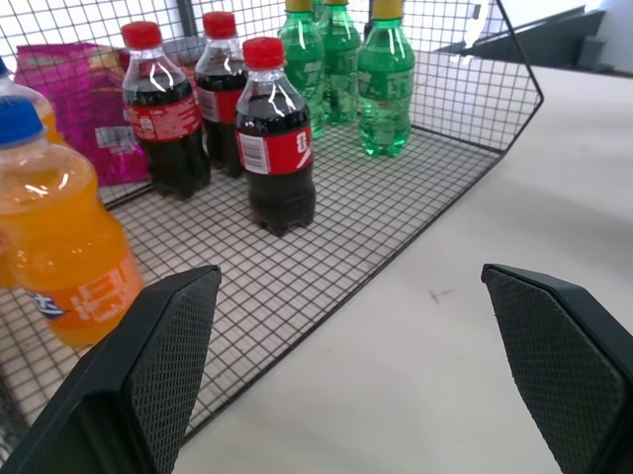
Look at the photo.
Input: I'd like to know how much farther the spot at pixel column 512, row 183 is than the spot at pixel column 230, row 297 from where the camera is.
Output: Approximately 4.3 in
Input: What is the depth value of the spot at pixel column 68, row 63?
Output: Approximately 16.6 in
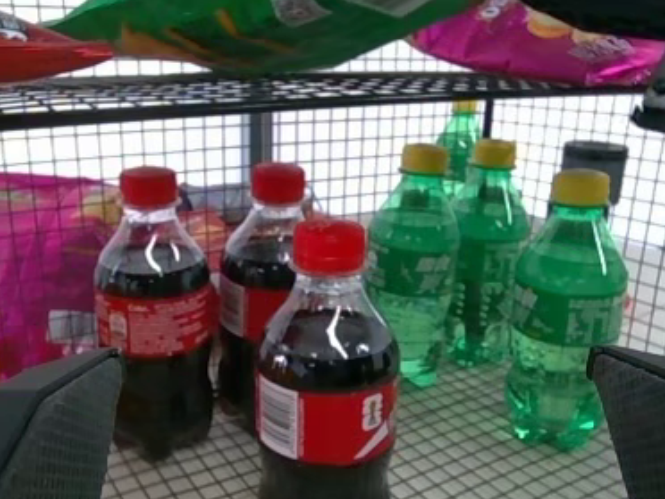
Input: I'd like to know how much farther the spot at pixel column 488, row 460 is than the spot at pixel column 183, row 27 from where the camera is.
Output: Approximately 5.4 in
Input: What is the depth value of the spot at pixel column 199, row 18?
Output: Approximately 9.7 in
